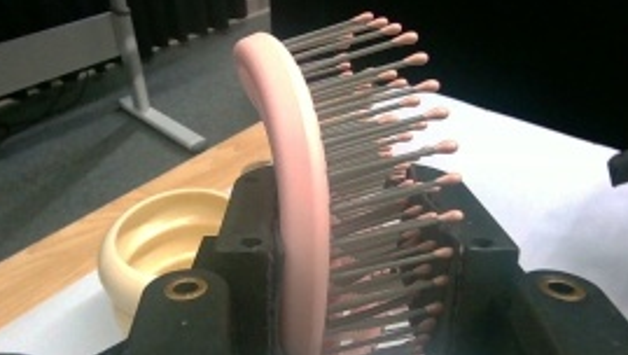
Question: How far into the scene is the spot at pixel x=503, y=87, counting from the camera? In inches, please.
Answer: Approximately 43.5 in.

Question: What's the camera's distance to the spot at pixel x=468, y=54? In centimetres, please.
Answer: Approximately 113.5 cm.

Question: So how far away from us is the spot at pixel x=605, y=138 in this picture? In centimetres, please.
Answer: Approximately 99.4 cm.

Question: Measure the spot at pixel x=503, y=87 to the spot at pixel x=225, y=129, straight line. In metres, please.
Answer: Approximately 1.055 m.

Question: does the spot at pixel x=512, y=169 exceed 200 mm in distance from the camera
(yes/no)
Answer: Yes.

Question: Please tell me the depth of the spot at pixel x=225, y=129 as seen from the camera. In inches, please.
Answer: Approximately 73.4 in.

